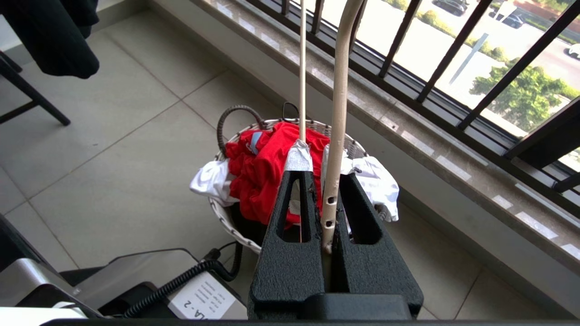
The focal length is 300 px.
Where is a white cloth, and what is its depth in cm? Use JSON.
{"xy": [212, 179], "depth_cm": 62.6}
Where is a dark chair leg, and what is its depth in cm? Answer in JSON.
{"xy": [37, 98], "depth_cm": 94.1}
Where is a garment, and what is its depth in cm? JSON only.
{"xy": [51, 23], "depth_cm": 44.2}
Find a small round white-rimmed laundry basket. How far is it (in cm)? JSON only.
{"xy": [355, 151], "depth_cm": 70.8}
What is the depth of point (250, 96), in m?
1.178
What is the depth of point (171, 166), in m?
1.012
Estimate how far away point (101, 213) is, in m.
0.916
